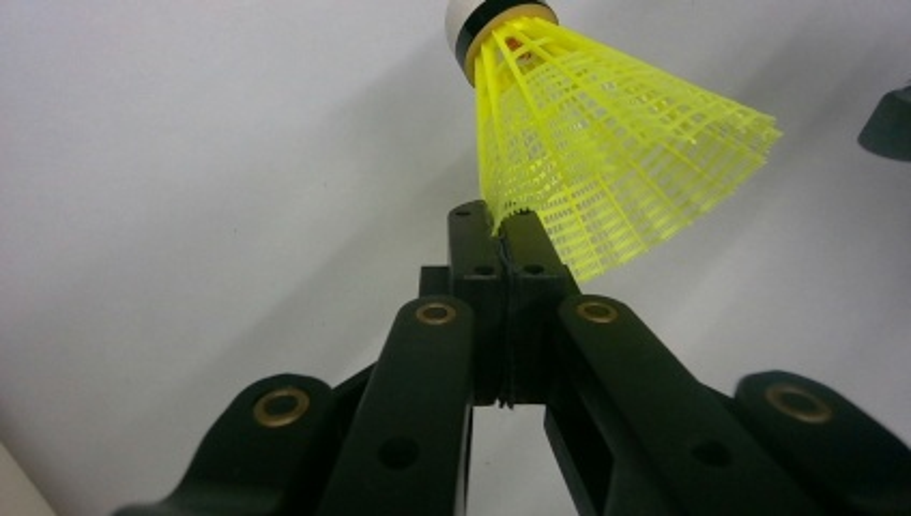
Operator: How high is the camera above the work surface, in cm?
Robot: approx. 15.8 cm
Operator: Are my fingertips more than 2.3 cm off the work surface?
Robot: yes
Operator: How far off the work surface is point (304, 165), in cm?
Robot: approx. 0.0 cm
